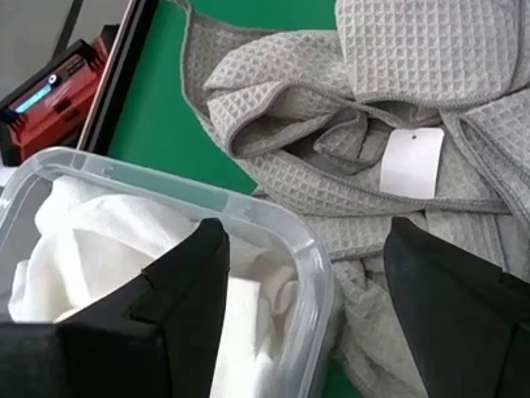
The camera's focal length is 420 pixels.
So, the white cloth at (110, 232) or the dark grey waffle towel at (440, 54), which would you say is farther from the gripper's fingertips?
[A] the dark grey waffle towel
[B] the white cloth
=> A
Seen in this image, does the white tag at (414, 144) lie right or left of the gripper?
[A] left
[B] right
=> B
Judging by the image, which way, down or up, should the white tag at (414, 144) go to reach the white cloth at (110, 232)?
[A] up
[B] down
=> B
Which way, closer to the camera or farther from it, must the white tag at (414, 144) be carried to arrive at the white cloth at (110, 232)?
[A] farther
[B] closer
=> B
